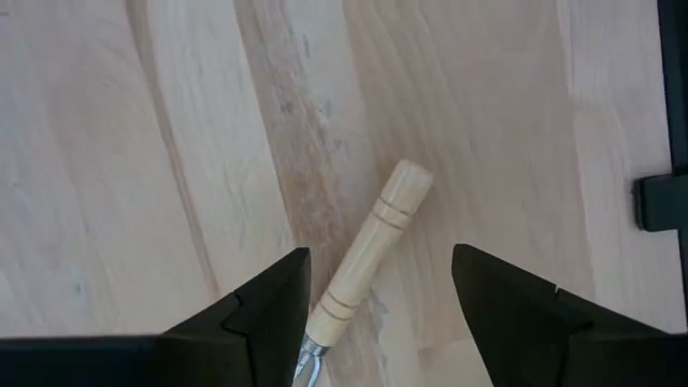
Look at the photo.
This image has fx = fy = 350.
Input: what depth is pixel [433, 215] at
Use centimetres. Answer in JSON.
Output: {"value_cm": 16.3}
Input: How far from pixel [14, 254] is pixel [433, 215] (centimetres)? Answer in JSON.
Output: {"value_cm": 20.1}
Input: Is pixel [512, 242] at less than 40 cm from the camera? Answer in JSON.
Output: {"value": true}
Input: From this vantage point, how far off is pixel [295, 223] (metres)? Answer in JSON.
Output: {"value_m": 0.164}
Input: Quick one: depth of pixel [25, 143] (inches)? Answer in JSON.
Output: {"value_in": 6.3}
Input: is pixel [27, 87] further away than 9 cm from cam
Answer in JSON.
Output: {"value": true}
